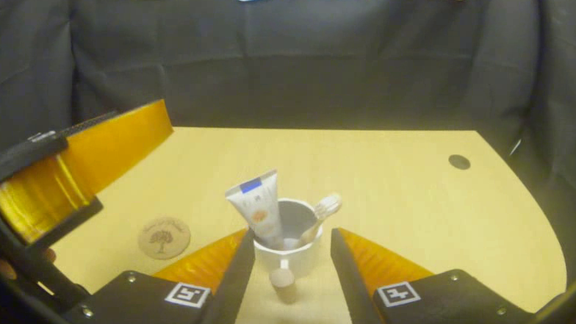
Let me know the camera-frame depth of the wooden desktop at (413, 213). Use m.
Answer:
Roughly 0.328 metres from the viewpoint.
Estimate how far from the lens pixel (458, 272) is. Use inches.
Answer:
2.8 inches.
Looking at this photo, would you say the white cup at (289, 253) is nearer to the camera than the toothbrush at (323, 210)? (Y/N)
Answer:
N.
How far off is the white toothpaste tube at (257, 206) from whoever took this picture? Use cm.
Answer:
19.3 centimetres from the camera.
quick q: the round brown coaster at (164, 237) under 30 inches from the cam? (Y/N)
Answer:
Y.
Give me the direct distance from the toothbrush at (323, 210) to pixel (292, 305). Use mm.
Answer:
Around 182 millimetres.
